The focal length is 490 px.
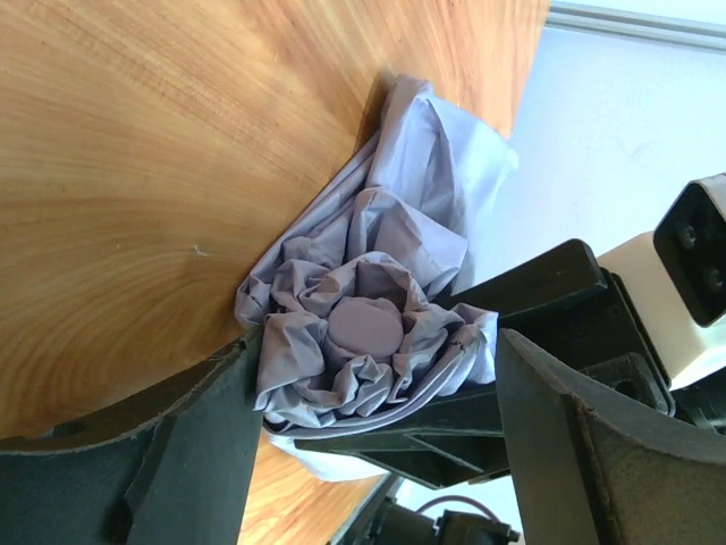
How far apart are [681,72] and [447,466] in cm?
82.3

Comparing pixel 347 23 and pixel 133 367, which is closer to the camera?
pixel 133 367

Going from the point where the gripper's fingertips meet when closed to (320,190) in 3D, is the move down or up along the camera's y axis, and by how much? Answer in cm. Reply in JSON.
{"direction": "up", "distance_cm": 5.0}

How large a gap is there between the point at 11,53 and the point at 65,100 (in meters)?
0.011

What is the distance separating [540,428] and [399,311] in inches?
2.18

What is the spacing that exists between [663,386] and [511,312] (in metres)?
0.057

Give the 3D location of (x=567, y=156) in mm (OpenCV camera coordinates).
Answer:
(335, -190, 784)

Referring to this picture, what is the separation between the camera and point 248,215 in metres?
0.148

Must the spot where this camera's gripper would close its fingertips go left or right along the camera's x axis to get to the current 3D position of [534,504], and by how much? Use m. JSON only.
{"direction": "right", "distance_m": 0.032}

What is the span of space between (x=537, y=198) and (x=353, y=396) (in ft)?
2.414

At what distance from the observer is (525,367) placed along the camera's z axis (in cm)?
11.4

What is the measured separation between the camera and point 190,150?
0.117 metres

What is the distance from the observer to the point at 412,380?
0.141 m

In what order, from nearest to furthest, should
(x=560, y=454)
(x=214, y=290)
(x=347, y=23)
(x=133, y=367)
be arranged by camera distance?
(x=560, y=454), (x=133, y=367), (x=214, y=290), (x=347, y=23)

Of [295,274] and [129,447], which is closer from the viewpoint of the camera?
[129,447]

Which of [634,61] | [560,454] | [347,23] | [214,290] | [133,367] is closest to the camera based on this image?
[560,454]

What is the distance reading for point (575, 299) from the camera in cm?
18.3

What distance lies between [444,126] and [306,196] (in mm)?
77

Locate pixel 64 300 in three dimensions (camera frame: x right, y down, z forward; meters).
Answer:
(-0.058, 0.005, 0.097)

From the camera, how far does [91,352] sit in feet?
0.350

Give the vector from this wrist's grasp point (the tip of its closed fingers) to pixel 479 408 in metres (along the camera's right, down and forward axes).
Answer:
(0.034, 0.028, 0.019)

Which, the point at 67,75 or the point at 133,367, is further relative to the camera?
the point at 133,367

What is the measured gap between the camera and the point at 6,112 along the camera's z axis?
7.8cm

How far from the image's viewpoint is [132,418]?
0.264 feet

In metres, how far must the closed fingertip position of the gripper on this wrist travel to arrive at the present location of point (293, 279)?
0.032

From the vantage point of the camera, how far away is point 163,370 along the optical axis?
0.132 metres

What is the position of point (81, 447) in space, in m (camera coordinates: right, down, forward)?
(-0.034, 0.021, 0.060)
